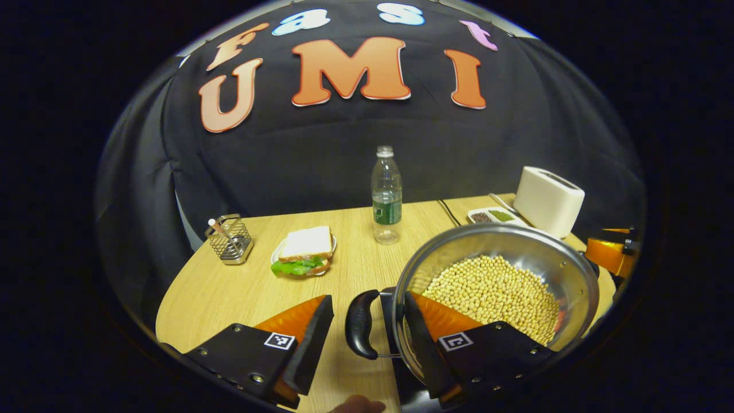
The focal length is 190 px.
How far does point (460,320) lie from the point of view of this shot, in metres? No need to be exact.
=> 0.08m
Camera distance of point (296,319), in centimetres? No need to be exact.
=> 9cm
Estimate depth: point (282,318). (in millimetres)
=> 87mm
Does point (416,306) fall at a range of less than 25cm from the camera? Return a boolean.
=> True
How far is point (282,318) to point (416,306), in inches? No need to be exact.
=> 4in
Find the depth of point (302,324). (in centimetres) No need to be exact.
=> 8cm
